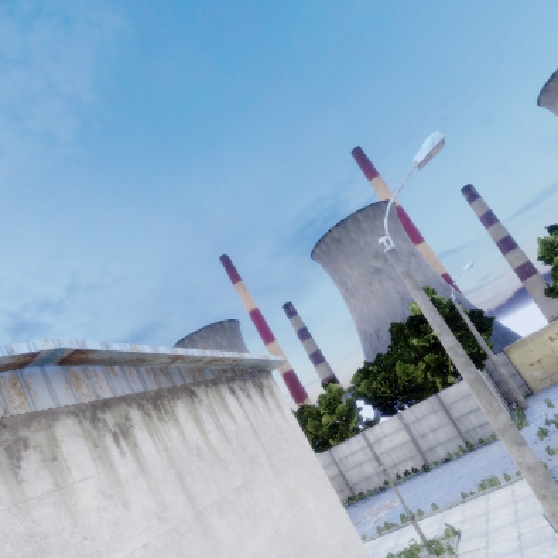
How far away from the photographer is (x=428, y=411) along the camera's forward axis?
92.7 ft

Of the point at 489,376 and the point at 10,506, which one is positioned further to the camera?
the point at 489,376

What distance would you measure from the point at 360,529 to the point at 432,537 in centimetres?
684

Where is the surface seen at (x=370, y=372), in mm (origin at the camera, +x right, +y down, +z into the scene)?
(7065, 7425, 34405)

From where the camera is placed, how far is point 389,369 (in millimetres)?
34499

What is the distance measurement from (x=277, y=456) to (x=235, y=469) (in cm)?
210

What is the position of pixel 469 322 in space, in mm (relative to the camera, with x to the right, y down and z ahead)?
(13186, 3279, 31501)

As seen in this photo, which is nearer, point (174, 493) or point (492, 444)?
point (174, 493)

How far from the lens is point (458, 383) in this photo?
90.4 feet

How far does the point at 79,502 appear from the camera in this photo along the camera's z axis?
6609 millimetres

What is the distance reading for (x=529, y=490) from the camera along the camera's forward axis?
51.6ft

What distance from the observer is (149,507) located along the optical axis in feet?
24.8

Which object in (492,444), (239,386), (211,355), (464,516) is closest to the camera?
(211,355)

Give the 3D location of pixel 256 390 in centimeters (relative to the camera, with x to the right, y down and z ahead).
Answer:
(-69, 343, 1322)

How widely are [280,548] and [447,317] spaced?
28.1 metres

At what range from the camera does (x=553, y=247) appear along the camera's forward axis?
46.8 meters

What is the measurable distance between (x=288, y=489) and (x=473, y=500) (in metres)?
10.4

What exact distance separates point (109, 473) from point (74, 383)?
5.81 ft

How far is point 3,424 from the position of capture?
6449mm

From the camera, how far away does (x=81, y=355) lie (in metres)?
8.04

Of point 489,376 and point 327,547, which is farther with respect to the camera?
point 489,376

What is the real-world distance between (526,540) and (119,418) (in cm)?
1194

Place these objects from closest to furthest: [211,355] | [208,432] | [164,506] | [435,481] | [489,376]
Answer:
[164,506]
[208,432]
[211,355]
[435,481]
[489,376]
